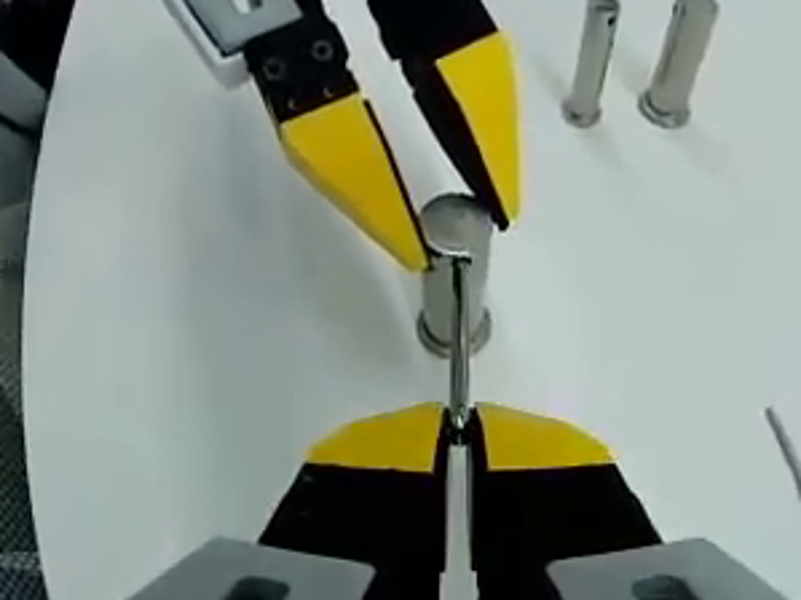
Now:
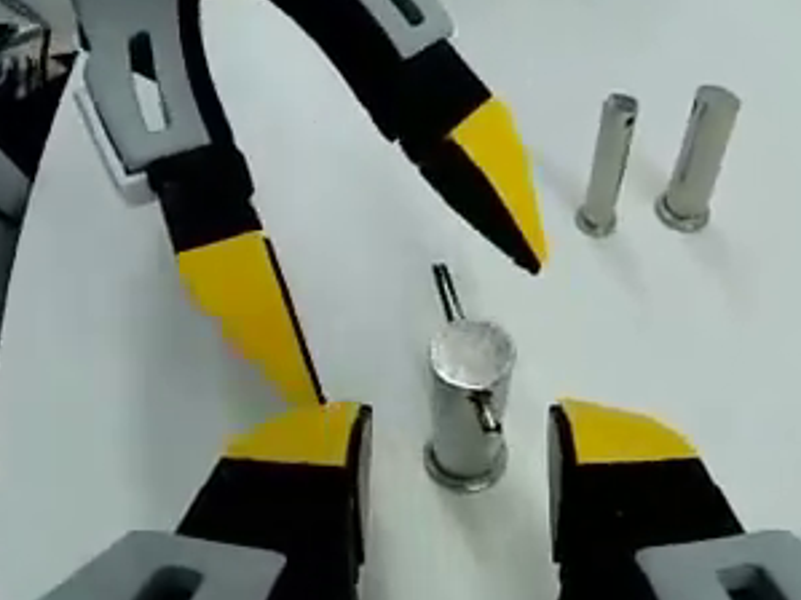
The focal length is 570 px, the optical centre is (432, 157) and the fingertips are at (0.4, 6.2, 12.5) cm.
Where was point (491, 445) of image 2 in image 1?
[475, 315]
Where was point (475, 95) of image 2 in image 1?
[477, 26]
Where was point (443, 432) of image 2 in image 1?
[431, 302]
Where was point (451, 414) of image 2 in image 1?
[437, 284]
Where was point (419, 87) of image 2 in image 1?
[420, 7]
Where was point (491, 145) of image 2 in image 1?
[478, 81]
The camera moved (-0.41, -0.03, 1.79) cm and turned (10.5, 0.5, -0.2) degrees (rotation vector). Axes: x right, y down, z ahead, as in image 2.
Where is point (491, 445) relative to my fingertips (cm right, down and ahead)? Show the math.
Same point in image 1: (475, 315)
Lens distortion: too large to triangulate
Depth by eye ≈ 13.7 cm
Right of the camera ≈ 1.6 cm
Down from the camera ≈ 7.7 cm
Offset = (right, down, depth) − fingertips = (1.6, 7.7, 13.7) − (0.4, 6.2, 12.5) = (1.2, 1.5, 1.2) cm
Would the fingertips close on that exact spot? maybe
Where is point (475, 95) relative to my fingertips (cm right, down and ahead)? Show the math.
Same point in image 1: (477, 26)
Lens distortion: too large to triangulate
Depth by eye ≈ 16.0 cm
Right of the camera = (x − centre x) × depth / focal length = (475 − 432) × 16.0 / 570 = 1.2 cm
Down from the camera = (y − centre y) × depth / focal length = (95 − 157) × 16.0 / 570 = -1.7 cm
Offset = (right, down, depth) − fingertips = (1.2, -1.7, 16.0) − (0.4, 6.2, 12.5) = (0.8, -7.9, 3.5) cm
Would the fingertips close on that exact spot? no
